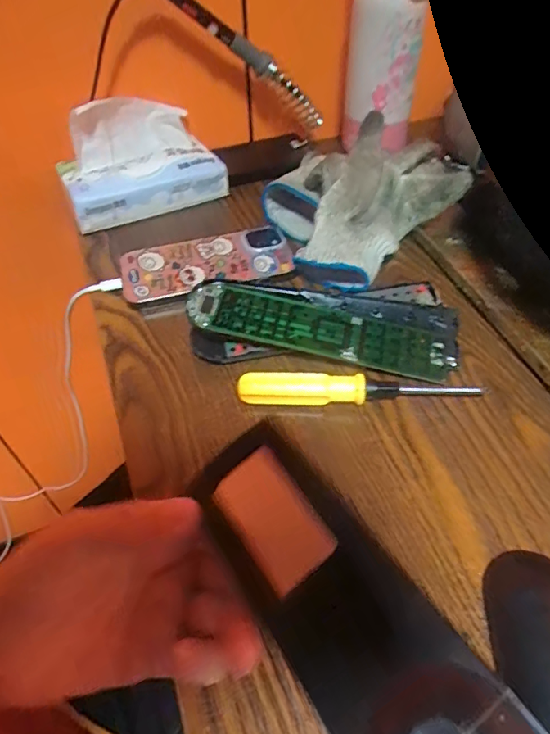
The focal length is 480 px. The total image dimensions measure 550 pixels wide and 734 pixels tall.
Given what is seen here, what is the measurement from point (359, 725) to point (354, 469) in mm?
149

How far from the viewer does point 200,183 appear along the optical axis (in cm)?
44.2

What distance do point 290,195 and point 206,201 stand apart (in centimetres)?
9.0

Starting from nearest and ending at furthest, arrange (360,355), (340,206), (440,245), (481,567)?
(481,567), (360,355), (340,206), (440,245)

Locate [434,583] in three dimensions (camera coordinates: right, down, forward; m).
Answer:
(0.080, 0.109, 0.240)

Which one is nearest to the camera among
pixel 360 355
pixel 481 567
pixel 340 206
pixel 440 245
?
pixel 481 567

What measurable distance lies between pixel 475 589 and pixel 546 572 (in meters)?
0.037

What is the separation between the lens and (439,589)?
23.8 cm

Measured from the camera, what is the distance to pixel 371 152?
40.6 centimetres

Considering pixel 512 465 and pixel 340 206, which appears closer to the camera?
pixel 512 465

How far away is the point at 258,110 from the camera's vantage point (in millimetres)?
490

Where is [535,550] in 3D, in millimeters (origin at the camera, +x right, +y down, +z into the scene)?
(136, 96, 248)

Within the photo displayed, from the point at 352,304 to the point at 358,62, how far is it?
10.58 inches

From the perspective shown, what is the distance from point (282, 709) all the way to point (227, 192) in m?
0.418

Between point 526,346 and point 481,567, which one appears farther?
point 526,346

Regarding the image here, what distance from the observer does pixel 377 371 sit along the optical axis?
1.051 ft

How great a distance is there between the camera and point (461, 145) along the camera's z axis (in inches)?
19.58

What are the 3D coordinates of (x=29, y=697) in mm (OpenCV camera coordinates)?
(-89, 120, 173)

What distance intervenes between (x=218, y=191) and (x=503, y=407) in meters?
0.321

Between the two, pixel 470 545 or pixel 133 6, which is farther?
pixel 133 6

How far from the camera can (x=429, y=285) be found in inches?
14.74

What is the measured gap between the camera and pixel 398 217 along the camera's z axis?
1.362ft

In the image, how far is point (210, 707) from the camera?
20.7cm
